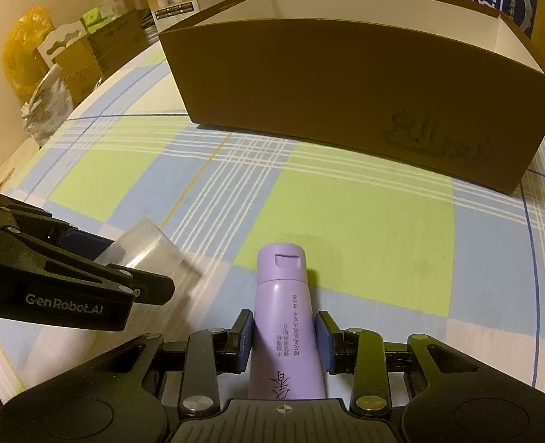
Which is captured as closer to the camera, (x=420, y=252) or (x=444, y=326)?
(x=444, y=326)

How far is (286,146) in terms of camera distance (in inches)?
10.78

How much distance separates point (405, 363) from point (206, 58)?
270mm

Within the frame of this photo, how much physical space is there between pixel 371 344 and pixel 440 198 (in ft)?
0.567

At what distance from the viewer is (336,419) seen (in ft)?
0.162

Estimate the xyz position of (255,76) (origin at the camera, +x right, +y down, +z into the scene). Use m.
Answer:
(-0.016, -0.125, 0.233)

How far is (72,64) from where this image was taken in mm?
907

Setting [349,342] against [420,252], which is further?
[420,252]

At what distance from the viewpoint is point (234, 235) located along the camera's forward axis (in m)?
0.219

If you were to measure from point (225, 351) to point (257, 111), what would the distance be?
0.228m

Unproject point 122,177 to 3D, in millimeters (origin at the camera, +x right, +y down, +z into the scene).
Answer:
(-164, -51, 294)

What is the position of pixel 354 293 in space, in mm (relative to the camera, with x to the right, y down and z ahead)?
(51, 45, 175)

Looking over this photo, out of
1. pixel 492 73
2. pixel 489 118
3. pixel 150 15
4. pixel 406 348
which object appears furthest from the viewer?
pixel 150 15

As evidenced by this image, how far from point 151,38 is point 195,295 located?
5.159ft

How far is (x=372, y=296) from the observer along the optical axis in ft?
0.563

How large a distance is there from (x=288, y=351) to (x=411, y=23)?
1.399 ft

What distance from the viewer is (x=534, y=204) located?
188 mm

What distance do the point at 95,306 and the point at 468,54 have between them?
241 mm

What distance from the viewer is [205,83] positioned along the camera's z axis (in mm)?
262

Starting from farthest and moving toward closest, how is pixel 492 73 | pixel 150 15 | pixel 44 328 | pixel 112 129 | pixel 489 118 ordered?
pixel 150 15
pixel 112 129
pixel 44 328
pixel 489 118
pixel 492 73

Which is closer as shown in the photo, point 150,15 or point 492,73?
point 492,73

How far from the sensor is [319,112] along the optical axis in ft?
0.780

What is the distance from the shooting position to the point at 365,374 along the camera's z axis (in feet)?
0.218
